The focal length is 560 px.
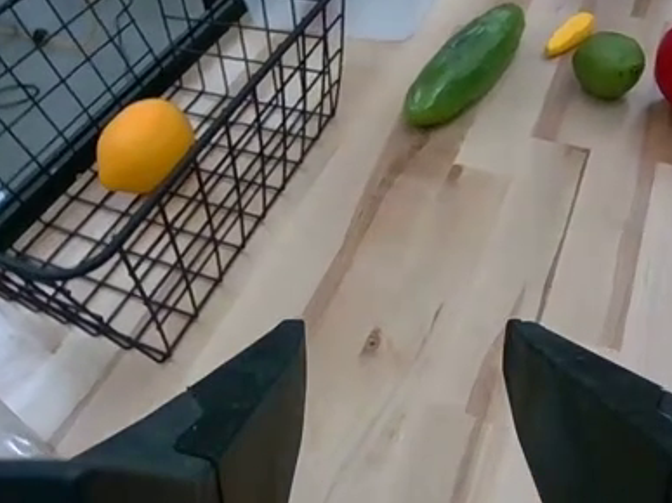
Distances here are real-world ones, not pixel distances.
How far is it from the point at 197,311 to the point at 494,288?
183mm

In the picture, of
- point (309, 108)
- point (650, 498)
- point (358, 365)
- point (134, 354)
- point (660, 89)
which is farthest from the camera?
point (309, 108)

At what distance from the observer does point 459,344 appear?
1.036 feet

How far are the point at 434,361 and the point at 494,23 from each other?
28.9 cm

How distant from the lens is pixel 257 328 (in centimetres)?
34.2

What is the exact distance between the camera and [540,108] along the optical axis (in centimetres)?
42.7

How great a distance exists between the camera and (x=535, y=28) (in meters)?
0.495

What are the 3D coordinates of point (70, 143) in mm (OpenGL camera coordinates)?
(-209, 86, -449)

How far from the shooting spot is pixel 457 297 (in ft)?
1.098

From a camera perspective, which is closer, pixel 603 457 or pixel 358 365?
pixel 603 457

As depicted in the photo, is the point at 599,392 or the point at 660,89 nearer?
the point at 599,392

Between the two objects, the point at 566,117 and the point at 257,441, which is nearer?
the point at 257,441

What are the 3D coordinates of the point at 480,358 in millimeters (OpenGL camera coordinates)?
(80, -59, -309)

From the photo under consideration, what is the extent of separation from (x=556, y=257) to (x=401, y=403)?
0.438ft

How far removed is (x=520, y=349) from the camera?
96mm

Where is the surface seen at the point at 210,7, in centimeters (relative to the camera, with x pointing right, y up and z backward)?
(-12.2, 23.9, -55.1)

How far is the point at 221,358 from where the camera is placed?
333 millimetres

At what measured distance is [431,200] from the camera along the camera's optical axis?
38.5cm

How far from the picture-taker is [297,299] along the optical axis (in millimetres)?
352

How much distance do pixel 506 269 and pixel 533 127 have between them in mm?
136

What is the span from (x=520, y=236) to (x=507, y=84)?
16.1 cm

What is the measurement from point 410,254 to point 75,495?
331 mm

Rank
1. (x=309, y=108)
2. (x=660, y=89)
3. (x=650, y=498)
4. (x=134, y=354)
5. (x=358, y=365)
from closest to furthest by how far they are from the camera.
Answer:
(x=650, y=498) < (x=358, y=365) < (x=134, y=354) < (x=660, y=89) < (x=309, y=108)
